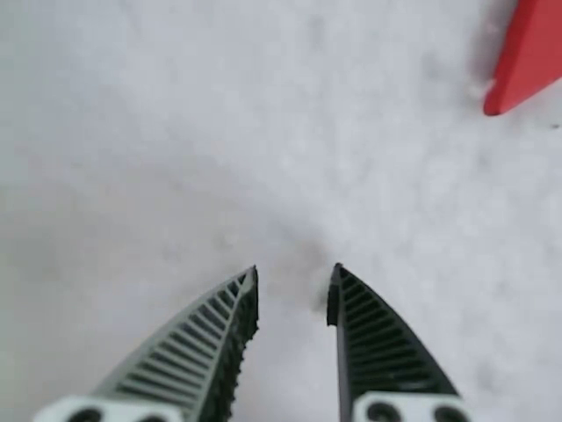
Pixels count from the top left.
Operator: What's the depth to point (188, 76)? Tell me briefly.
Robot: Depth: 11 cm.
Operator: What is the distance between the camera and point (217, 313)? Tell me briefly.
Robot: Estimated at 10 cm.
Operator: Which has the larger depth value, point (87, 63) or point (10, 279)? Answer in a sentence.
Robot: That would be point (10, 279).
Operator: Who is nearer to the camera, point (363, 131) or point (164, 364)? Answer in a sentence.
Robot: It's point (164, 364).
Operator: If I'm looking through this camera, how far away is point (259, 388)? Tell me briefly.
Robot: Roughly 14 cm from the viewpoint.
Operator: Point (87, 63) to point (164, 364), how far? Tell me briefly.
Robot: Just about 8 cm.
